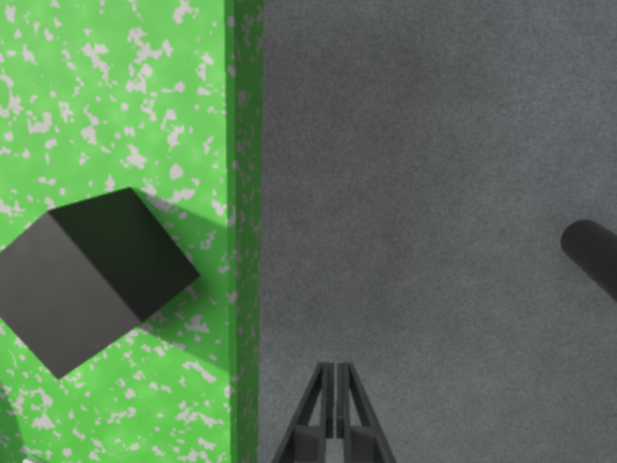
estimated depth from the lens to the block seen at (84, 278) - 4.6 inches
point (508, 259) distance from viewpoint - 38.0 inches
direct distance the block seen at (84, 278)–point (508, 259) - 38.9 inches
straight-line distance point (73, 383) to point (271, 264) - 36.2 inches
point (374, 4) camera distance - 35.5 inches
